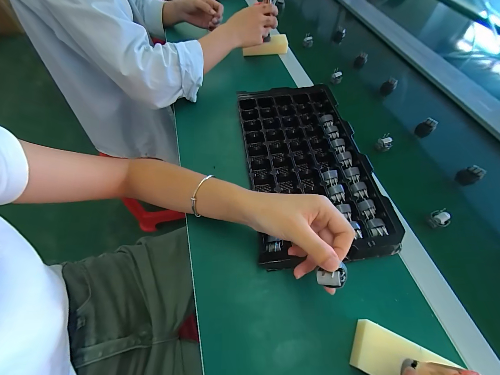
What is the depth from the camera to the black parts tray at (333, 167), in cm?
39.1
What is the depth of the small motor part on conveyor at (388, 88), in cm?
53.1
